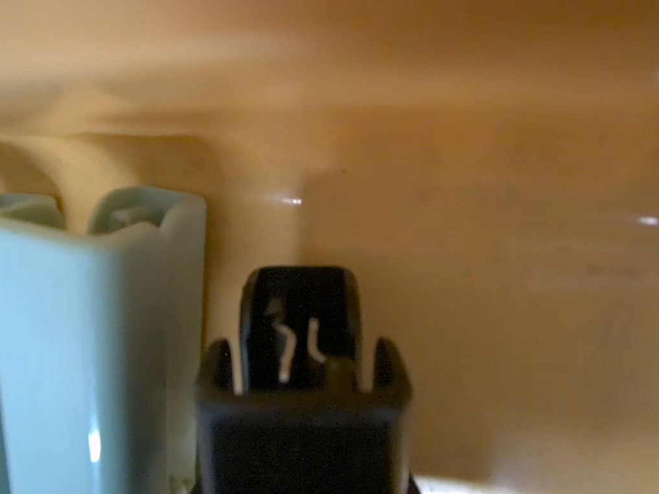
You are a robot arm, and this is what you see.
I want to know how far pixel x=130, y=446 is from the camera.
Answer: Estimated at 7.4 centimeters.
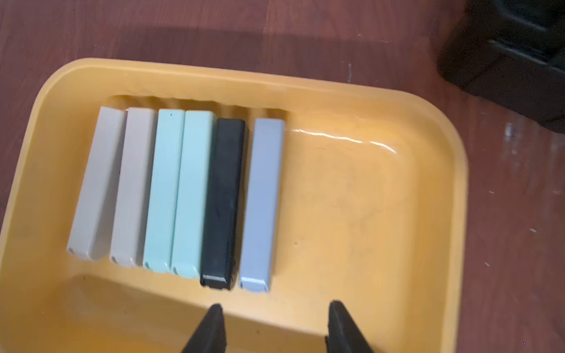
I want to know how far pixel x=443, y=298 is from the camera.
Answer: Estimated at 18.9 centimeters.
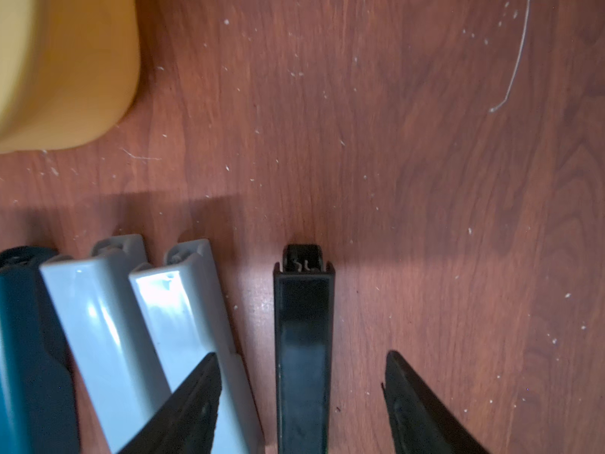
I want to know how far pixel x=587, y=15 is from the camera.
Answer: Estimated at 11.9 centimeters.
